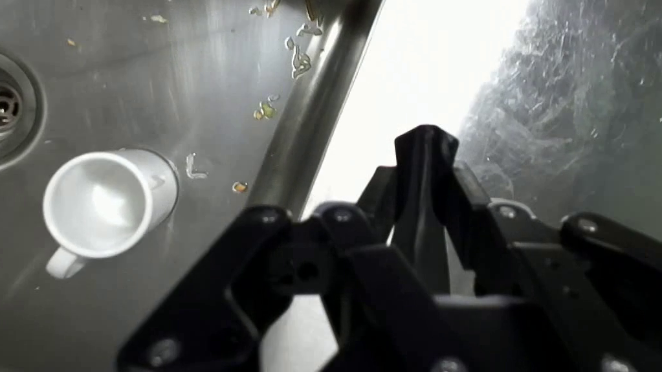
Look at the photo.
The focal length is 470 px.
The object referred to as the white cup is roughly 0.125 m long.
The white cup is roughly 0.083 m across.
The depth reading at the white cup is 0.422 m.
